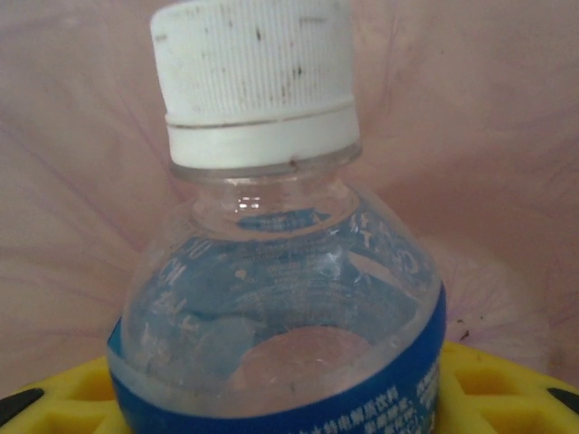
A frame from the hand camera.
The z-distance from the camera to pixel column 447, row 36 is 13 cm.
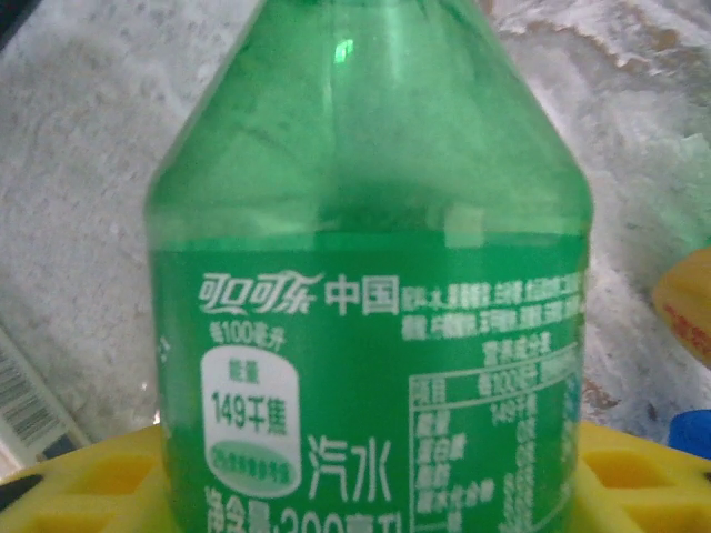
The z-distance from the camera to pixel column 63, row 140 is 9 cm.
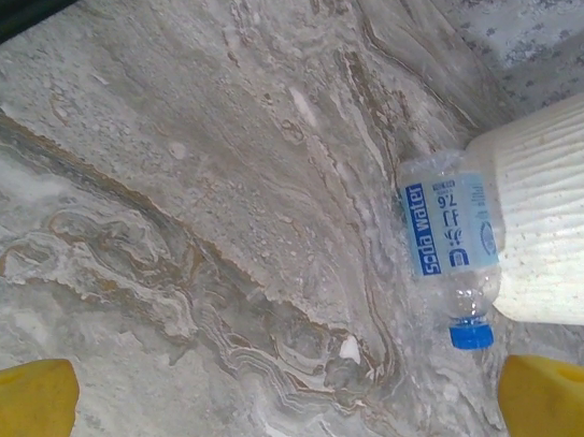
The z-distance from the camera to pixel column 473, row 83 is 52 cm.
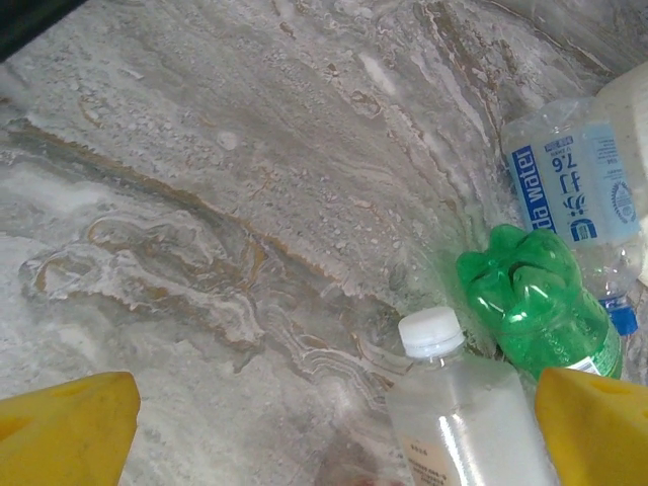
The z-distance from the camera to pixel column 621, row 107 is 33 cm.
